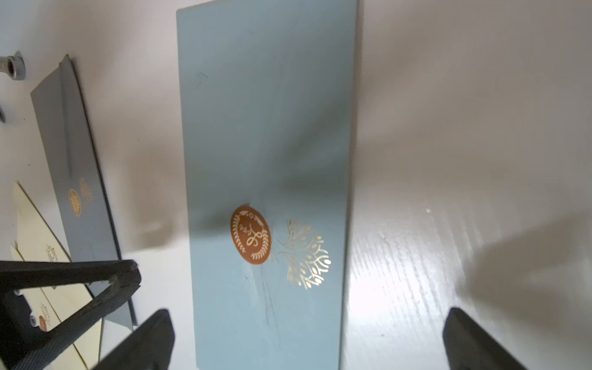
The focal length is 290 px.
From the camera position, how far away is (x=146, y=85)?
0.181 metres

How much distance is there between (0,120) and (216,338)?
380mm

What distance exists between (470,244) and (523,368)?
0.042 meters

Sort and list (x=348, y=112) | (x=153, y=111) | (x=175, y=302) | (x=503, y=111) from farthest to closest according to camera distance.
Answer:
(x=175, y=302) > (x=153, y=111) > (x=348, y=112) > (x=503, y=111)

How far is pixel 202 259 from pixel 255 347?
5.8 cm

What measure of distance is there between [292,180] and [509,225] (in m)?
0.085

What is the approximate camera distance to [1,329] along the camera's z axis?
177mm

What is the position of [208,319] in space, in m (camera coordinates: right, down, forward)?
(-0.057, 0.081, 0.195)

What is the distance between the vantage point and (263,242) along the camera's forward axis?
15.5cm

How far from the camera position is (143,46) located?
0.175 meters

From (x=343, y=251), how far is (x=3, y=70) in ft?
1.300

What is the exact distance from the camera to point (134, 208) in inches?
8.61

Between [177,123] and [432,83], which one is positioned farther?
[177,123]

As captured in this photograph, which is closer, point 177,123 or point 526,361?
point 526,361

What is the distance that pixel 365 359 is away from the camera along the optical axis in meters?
0.136

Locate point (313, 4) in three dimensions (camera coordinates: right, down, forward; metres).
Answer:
(0.007, -0.069, 0.113)

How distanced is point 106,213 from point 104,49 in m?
0.118

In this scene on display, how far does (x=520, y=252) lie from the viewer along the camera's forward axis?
0.095 meters

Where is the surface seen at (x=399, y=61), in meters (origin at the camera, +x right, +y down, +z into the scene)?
(0.038, -0.042, 0.101)

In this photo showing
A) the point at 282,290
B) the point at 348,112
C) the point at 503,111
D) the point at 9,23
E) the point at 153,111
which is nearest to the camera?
the point at 503,111

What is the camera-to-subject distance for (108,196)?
23.8 centimetres

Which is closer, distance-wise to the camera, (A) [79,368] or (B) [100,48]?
(B) [100,48]

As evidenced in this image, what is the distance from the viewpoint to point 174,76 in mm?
166
